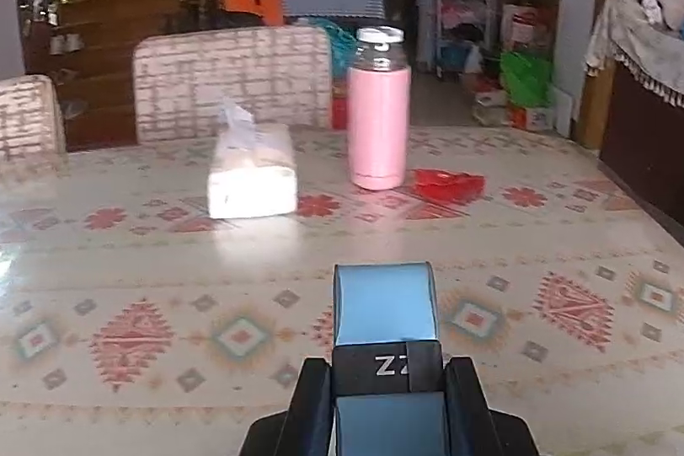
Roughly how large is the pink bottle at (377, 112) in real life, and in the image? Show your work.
True size ≈ 18.7 cm
Endpoints: (374, 190), (381, 27)
Size in pixels = sqrt((381 - 374)^2 + (190 - 27)^2) = 163 px
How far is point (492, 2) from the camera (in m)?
3.809
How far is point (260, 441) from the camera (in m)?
0.088
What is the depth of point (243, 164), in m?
0.520
